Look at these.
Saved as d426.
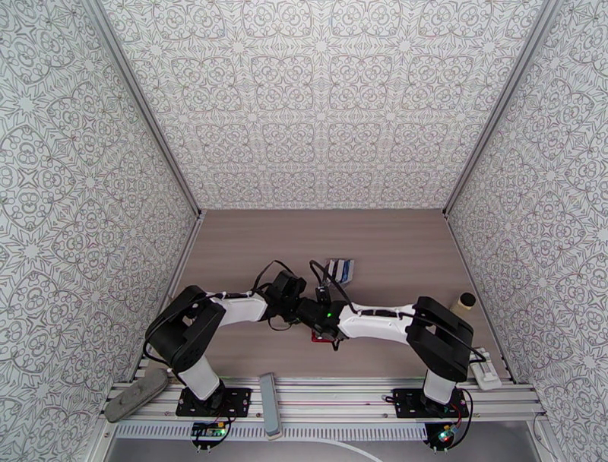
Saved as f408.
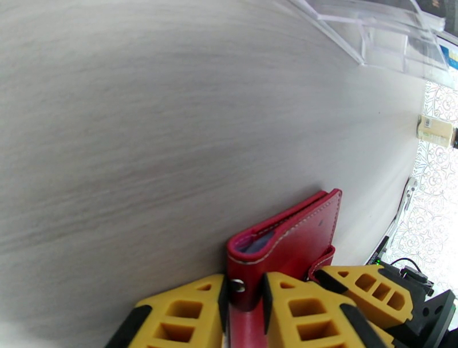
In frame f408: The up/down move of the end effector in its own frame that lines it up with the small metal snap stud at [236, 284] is 1 cm up.
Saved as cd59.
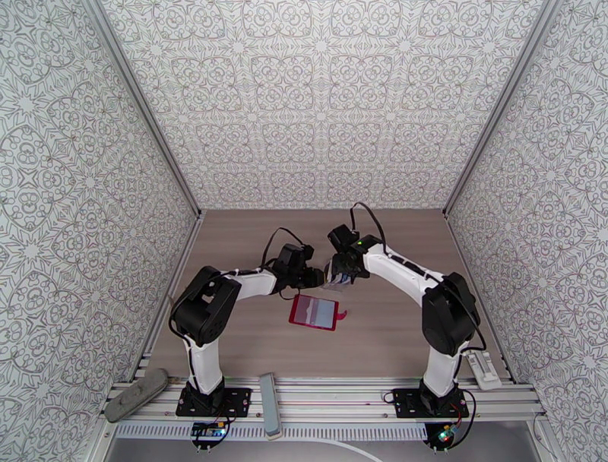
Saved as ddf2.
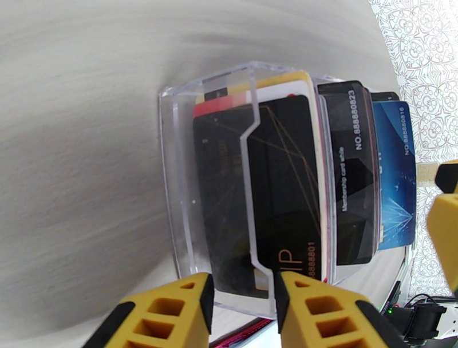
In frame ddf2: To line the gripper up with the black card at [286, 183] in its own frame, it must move 4 cm up.
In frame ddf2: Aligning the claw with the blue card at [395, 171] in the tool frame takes 9 cm to the right and 3 cm up.
